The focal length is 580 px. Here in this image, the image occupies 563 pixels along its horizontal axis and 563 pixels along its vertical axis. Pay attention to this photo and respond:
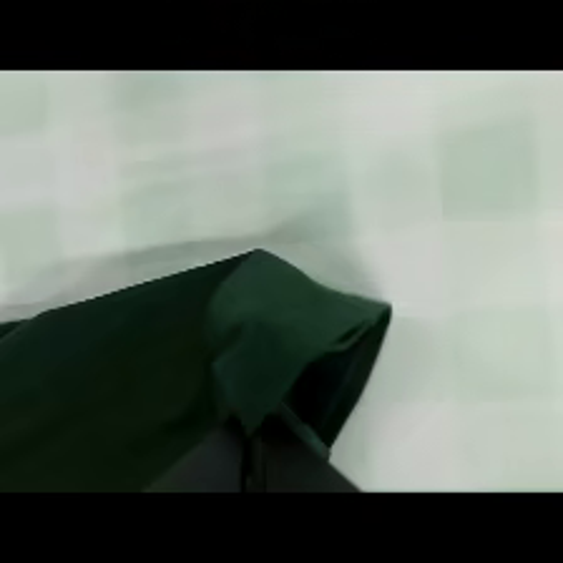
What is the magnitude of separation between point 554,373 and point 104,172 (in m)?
0.24

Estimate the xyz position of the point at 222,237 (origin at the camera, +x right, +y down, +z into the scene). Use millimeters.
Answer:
(-11, -39, 296)

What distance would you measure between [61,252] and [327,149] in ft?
0.52

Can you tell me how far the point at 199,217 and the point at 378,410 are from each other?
0.433ft

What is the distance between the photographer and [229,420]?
7.10 inches

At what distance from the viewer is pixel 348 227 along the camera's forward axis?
27.5cm

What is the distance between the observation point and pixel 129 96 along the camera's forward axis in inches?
12.01

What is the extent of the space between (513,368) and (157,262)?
0.596ft

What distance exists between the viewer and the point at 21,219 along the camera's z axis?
33.2cm

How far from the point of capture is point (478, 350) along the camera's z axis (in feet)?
0.85

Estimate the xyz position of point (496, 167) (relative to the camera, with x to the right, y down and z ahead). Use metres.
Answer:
(0.111, -0.064, 0.254)

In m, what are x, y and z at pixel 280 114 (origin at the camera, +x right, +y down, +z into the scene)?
(0.017, -0.097, 0.281)

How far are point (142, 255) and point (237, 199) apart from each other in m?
0.06

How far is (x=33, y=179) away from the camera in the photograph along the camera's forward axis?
0.33 metres

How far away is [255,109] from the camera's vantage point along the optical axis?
0.28 m

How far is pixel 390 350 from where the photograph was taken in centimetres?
27.2

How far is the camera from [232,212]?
29.3 centimetres

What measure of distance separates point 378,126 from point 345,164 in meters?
0.02
